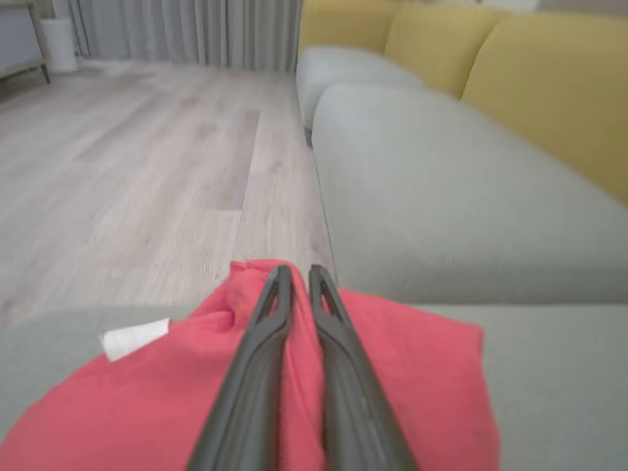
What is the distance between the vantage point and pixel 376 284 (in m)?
0.525

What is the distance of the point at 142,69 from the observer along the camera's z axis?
261.0cm

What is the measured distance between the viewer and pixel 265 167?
4.542 ft

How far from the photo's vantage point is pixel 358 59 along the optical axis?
1790 millimetres

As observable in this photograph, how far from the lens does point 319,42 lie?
7.572 ft

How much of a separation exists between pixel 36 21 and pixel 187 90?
38.04 inches

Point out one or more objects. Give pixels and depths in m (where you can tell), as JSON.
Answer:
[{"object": "grey cushion", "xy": [566, 366], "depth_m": 0.280}, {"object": "yellow backrest", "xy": [598, 118], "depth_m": 0.788}, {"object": "red garment", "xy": [415, 366]}, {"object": "wooden floor", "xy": [76, 183], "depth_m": 1.108}]

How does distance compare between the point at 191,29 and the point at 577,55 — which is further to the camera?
the point at 191,29

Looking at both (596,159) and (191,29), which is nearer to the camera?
(596,159)

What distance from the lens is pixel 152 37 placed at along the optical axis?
2.840m

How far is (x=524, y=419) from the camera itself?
9.13 inches

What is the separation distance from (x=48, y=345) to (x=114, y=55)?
3519 millimetres

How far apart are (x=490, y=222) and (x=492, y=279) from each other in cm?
9.4

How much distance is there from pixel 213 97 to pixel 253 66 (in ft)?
3.768

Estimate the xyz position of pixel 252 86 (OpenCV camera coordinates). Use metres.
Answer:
(-0.474, -1.160, 2.506)

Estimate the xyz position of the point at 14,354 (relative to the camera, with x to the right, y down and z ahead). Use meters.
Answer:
(-0.240, 0.096, 0.232)

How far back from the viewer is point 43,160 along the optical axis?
1.215 m

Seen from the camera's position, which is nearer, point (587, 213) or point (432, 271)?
point (432, 271)
